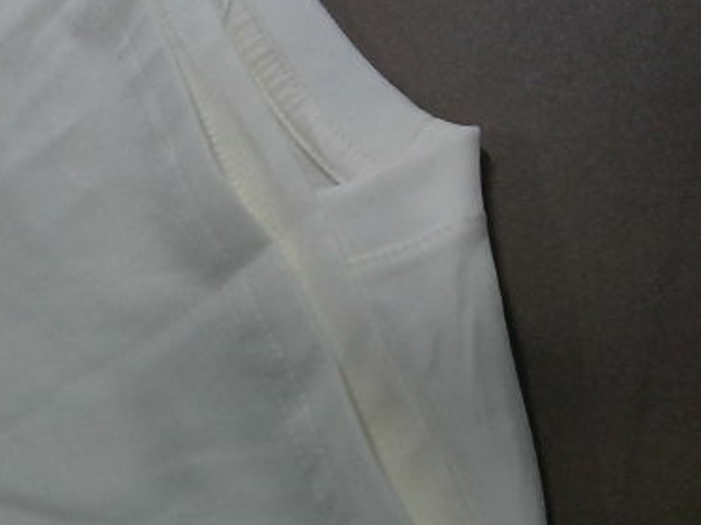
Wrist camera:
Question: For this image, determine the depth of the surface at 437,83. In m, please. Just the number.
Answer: 0.215

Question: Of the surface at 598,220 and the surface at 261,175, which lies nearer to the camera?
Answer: surface at 598,220

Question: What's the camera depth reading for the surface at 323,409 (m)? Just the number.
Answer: 0.206

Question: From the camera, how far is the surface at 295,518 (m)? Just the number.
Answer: 0.202

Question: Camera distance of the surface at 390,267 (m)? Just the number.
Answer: 0.208

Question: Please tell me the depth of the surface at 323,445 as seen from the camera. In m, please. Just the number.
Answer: 0.204

